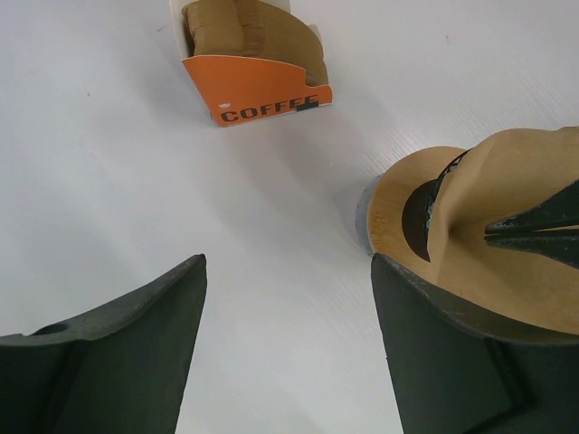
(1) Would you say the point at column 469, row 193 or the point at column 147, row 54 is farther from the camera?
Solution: The point at column 147, row 54 sits farther back.
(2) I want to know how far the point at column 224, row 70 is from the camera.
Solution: I'd estimate 27.8 cm.
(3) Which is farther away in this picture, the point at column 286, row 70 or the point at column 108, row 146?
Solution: I think the point at column 108, row 146.
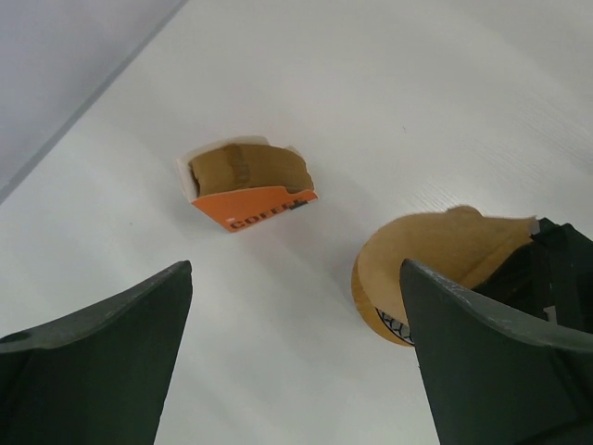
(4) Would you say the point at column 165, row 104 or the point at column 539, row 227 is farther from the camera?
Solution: The point at column 165, row 104 sits farther back.
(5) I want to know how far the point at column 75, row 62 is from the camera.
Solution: I'd estimate 50.6 cm.
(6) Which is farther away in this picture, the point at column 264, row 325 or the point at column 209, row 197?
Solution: I think the point at column 264, row 325.
